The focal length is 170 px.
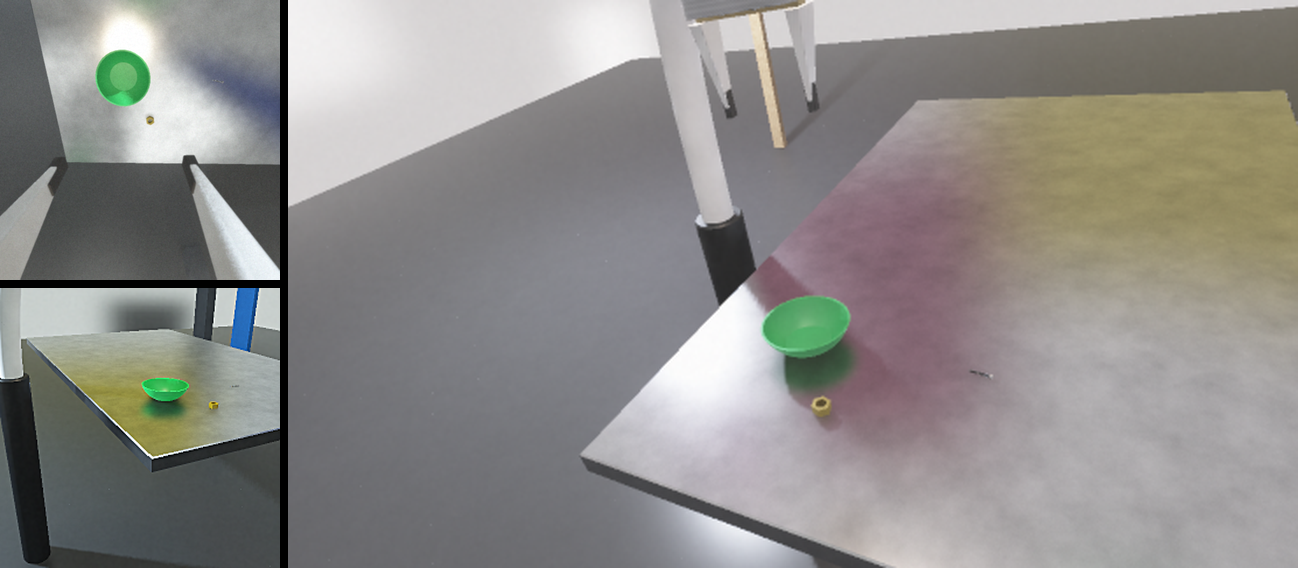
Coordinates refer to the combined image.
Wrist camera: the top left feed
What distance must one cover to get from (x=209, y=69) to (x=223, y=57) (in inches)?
1.37

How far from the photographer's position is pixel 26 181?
53.28 inches

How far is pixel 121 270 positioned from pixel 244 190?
1927mm

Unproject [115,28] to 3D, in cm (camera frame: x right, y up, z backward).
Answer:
(-4.7, 21.8, -33.2)

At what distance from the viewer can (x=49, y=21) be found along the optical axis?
12.63 inches

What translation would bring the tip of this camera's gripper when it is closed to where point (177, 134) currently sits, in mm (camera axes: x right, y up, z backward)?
(115, 31, -341)

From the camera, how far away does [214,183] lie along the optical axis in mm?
1474

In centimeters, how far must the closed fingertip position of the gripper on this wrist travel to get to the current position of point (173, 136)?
36.1

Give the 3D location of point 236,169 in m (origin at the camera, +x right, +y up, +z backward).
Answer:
(0.793, -0.236, -1.394)

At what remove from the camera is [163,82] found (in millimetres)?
393

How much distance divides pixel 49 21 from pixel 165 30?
223 millimetres

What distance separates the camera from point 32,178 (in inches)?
52.63

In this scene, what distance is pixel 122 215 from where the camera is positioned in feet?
5.407

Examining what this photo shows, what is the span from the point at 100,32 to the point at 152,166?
1.099 m

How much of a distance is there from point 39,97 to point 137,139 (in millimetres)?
828

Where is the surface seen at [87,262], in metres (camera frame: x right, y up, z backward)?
(-0.654, -1.537, -2.133)

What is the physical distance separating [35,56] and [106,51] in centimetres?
75.9

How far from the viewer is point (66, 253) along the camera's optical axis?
6.533ft

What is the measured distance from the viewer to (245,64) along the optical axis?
38.1 cm

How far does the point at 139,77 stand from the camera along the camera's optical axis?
14.86 inches
